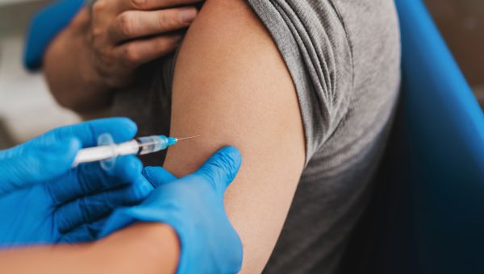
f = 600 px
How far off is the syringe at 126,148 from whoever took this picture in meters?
0.510 m
